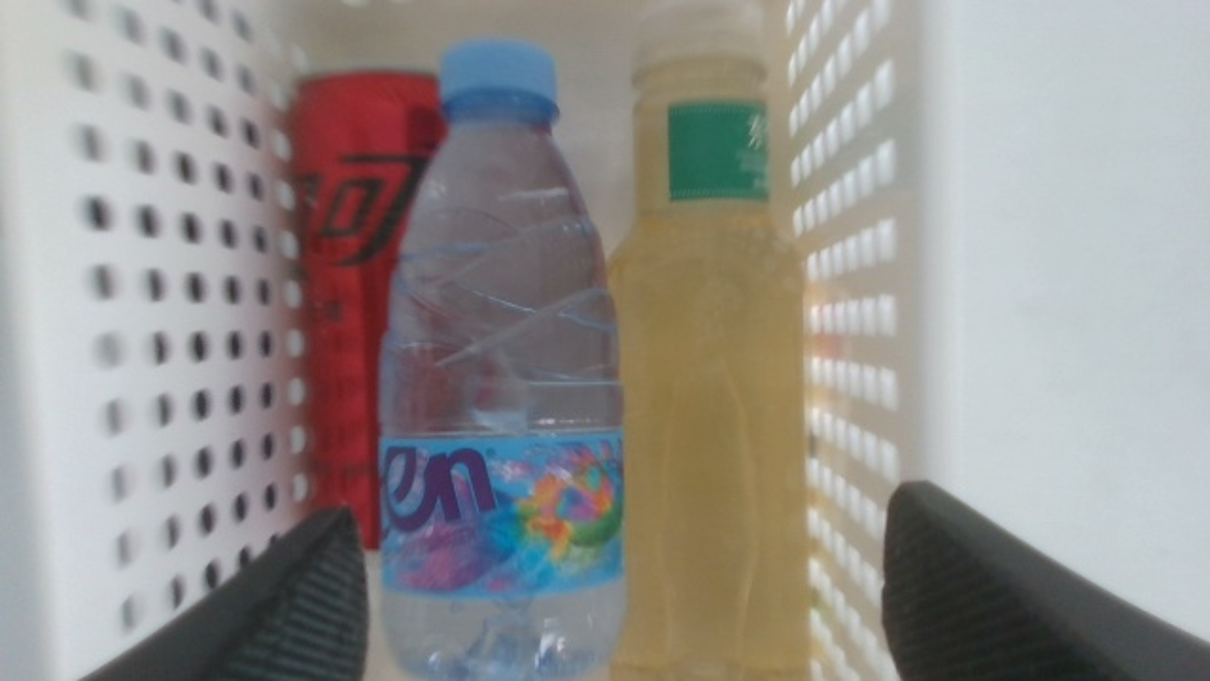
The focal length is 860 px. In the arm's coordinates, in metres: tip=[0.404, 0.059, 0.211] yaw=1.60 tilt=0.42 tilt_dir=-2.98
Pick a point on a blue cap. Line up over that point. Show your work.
Blue cap: pixel (488, 65)
Spot straight below the gripper: (647, 475)
Gap right in the image ≈ -0.036 m
Gap up in the image ≈ 0.106 m
Image right, in the arm's axes = (cos(yaw), sin(yaw)) = (cos(1.60), sin(1.60)) = (-0.029, 1.000)
Image up, in the arm's axes = (-sin(yaw), cos(yaw)) = (-1.000, -0.029)
Move = gap right × image right + gap up × image up = -0.036 × (-0.029, 1.000) + 0.106 × (-1.000, -0.029) = (-0.105, -0.039) m
Goal = tip + move = (0.404, 0.059) + (-0.105, -0.039) = (0.299, 0.020) m
Distance to move = √((-0.105)² + (-0.039)²) = 0.112 m
Lined up already (within 0.02 m)? 0.112 ≥ 0.02, so no
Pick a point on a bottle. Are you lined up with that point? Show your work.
Bottle: pixel (501, 388)
Spot straight below the gripper: (647, 475)
Gap right in the image ≈ -0.033 m
Gap up in the image ≈ 0.025 m
Image right, in the arm's axes = (cos(yaw), sin(yaw)) = (cos(1.60), sin(1.60)) = (-0.029, 1.000)
Image up, in the arm's axes = (-sin(yaw), cos(yaw)) = (-1.000, -0.029)
Move = gap right × image right + gap up × image up = -0.033 × (-0.029, 1.000) + 0.025 × (-1.000, -0.029) = (-0.024, -0.034) m
Goal = tip + move = (0.404, 0.059) + (-0.024, -0.034) = (0.380, 0.025) m
Distance to move = √((-0.024)² + (-0.034)²) = 0.042 m
Lined up (within 0.02 m)? 0.042 ≥ 0.02, so no
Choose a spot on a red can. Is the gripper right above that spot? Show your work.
Red can: pixel (367, 129)
Spot straight below the gripper: (647, 475)
Gap right in the image ≈ -0.077 m
Gap up in the image ≈ 0.100 m
Image right, in the arm's axes = (cos(yaw), sin(yaw)) = (cos(1.60), sin(1.60)) = (-0.029, 1.000)
Image up, in the arm's axes = (-sin(yaw), cos(yaw)) = (-1.000, -0.029)
Move = gap right × image right + gap up × image up = -0.077 × (-0.029, 1.000) + 0.100 × (-1.000, -0.029) = (-0.098, -0.080) m
Goal = tip + move = (0.404, 0.059) + (-0.098, -0.080) = (0.306, -0.021) m
Distance to move = √((-0.098)² + (-0.080)²) = 0.127 m
Lined up (within 0.02 m)? 0.127 ≥ 0.02, so no
